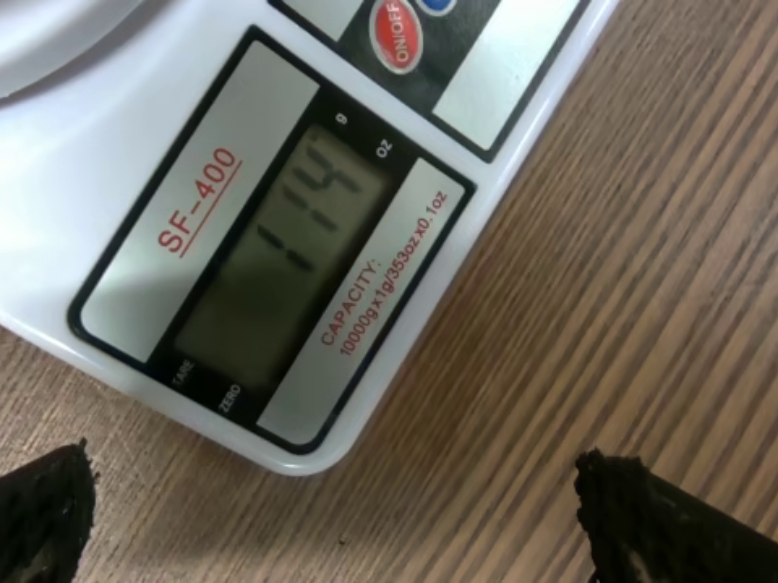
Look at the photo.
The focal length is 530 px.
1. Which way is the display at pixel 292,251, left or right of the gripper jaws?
I'm going with left.
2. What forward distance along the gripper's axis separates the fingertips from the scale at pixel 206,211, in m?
Roughly 0.027 m ahead of the tips.
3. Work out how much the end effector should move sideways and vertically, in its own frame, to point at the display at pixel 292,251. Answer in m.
Shift 0.011 m to the left and 0.033 m up.
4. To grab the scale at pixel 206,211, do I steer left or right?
Left, that's it.
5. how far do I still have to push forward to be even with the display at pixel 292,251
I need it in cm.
The display at pixel 292,251 is 2.7 cm ahead.
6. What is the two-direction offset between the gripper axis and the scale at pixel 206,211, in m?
Aligning the claw with the scale at pixel 206,211 in the tool frame takes 0.027 m to the left and 0.042 m up.
